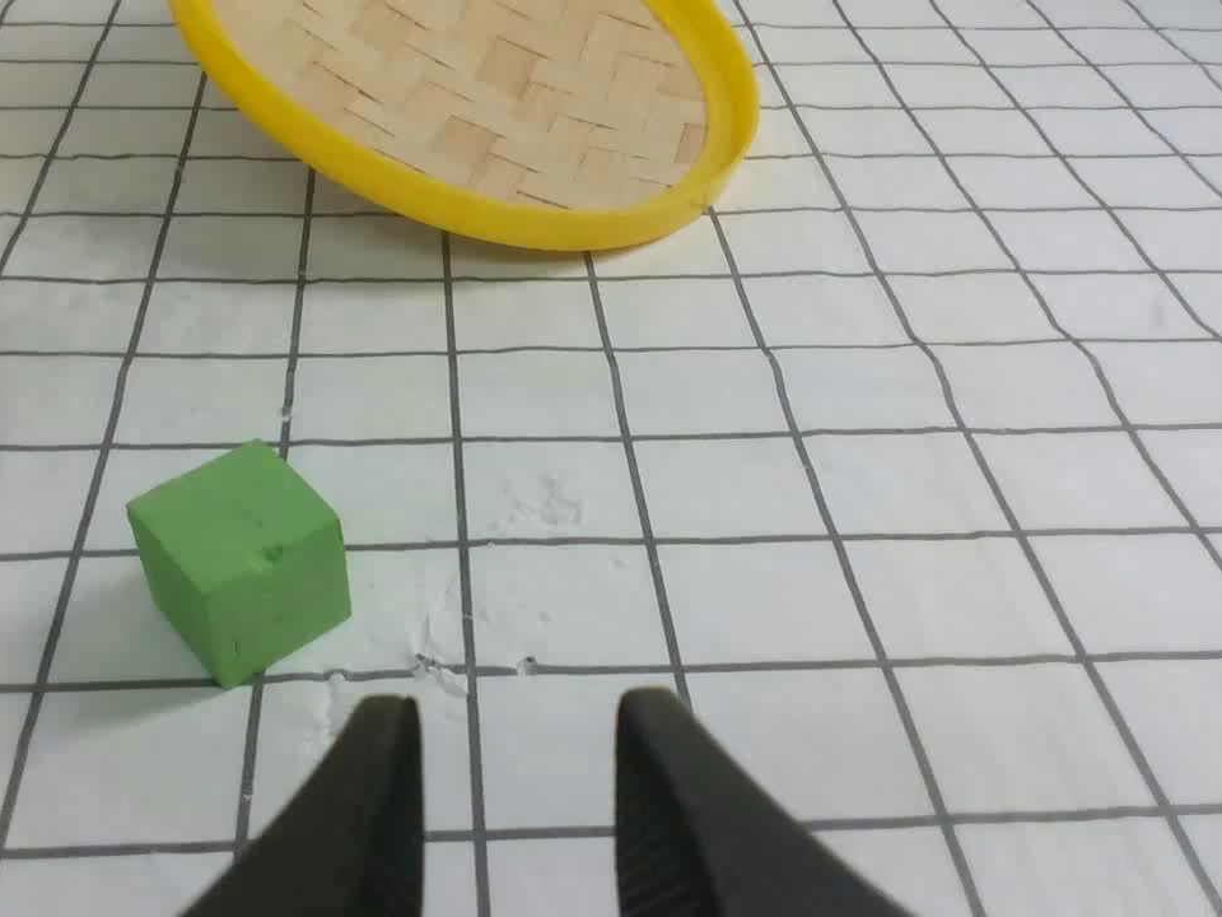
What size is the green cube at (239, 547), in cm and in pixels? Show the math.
Physical size ≈ 4.7 cm
Endpoints: (199, 466), (292, 652)
Size in pixels = √((292 − 199)² + (652 − 466)²) = 208 px
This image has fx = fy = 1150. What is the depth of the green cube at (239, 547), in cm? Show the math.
Depth = focal length × physical size / size in pixels = 1150 × 4.7 / 208 = 26.0 cm
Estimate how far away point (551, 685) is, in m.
0.26
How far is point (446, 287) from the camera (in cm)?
37.2
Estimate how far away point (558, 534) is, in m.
0.29
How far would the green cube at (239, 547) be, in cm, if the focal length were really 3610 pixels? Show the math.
Depth = focal length × physical size / size in pixels = 3610 × 4.7 / 208 = 81.6 cm
